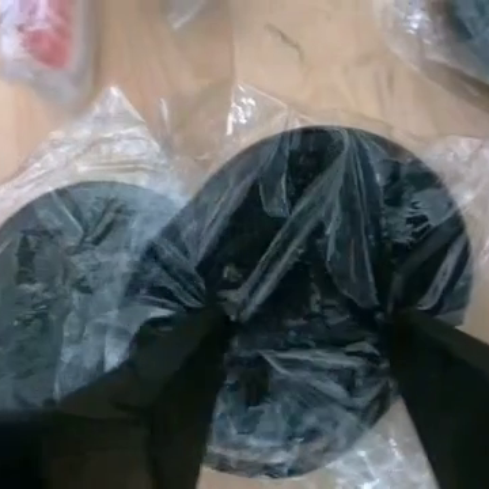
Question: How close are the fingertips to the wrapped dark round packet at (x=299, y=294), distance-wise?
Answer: 0.3 inches.

